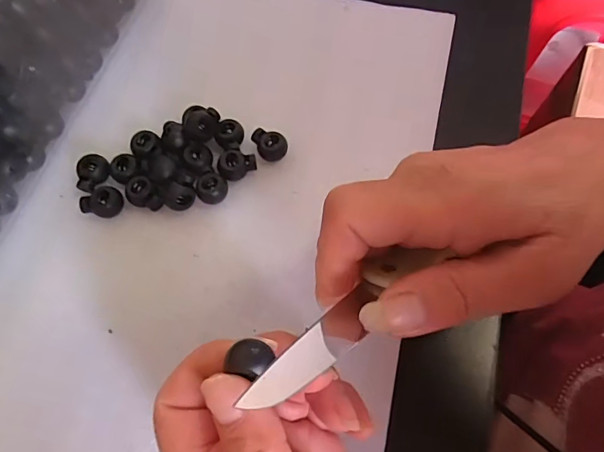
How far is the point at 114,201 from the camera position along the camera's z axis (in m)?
0.278

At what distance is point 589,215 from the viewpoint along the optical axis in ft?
0.562

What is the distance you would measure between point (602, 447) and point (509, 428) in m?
0.057

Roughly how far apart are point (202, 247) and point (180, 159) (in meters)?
0.058

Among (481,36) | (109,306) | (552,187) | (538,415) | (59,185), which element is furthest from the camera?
(481,36)

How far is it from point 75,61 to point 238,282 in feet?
0.605

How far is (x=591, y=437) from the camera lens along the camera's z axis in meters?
0.307

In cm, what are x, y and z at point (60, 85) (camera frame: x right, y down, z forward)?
(-15.6, -9.1, 29.3)

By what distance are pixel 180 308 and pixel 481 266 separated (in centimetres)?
16.6

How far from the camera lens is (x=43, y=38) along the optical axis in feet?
0.872

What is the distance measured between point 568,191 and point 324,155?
153mm

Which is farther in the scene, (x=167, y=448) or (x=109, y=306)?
(x=109, y=306)

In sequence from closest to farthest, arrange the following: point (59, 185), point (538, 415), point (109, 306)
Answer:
point (109, 306), point (59, 185), point (538, 415)

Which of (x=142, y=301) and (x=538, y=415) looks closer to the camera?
(x=142, y=301)

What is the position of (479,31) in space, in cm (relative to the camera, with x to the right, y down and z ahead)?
(22.1, -24.2, 56.6)

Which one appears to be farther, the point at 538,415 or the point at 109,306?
the point at 538,415

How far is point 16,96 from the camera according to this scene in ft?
0.845

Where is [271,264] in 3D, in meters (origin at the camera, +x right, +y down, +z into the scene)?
(-0.018, 0.022, 0.266)

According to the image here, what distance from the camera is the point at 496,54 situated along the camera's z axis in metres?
0.581

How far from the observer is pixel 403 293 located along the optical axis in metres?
0.166

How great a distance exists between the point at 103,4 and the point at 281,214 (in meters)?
0.200

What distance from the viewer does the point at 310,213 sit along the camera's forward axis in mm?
280

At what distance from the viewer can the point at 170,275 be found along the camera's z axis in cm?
26.6
